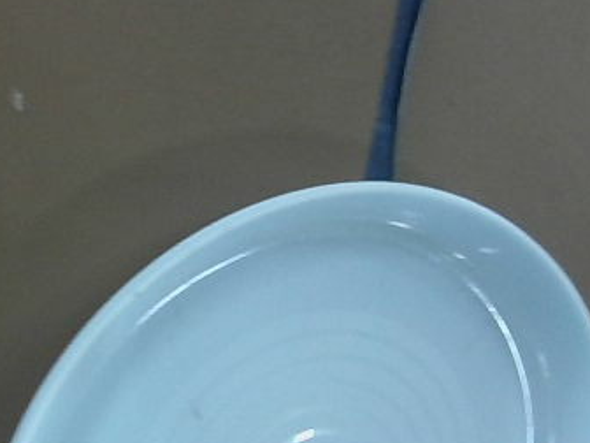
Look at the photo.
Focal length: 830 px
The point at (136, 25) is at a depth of 197 mm.
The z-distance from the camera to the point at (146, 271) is 187 mm.
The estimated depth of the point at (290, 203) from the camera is 196 mm.
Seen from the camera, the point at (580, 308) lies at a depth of 244 mm.
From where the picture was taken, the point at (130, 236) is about 203 mm away.
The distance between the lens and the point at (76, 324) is 200 mm.
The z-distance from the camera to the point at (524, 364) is 252 mm.
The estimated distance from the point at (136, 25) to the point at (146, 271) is 60 mm.
